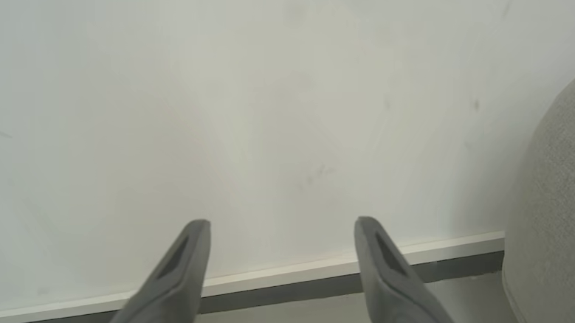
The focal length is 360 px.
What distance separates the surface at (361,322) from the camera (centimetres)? 45.6 centimetres
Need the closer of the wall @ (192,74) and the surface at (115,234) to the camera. the wall @ (192,74)
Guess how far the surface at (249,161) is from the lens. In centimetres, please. 42.4 centimetres
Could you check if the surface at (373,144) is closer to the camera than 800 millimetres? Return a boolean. true
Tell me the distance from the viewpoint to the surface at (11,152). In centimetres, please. 44.5 centimetres
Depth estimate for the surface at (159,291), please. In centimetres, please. 8.2 centimetres
